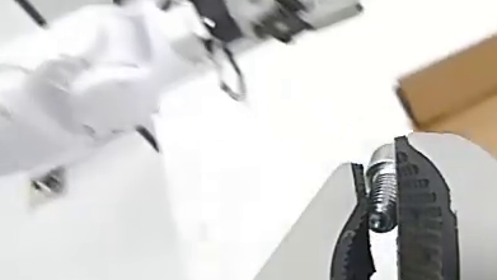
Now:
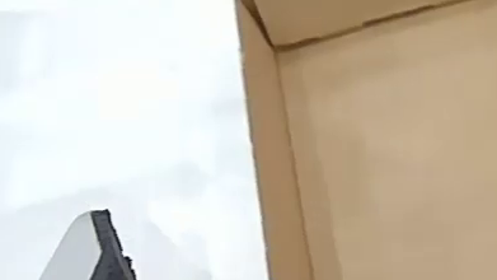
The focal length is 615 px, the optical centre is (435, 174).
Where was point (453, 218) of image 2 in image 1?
out of view
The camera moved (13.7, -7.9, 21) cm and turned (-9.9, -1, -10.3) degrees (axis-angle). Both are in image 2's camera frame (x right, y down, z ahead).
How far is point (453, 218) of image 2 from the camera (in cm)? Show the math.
Same point in image 1: out of view, so can't triangulate
Estimated depth ≈ 40.6 cm
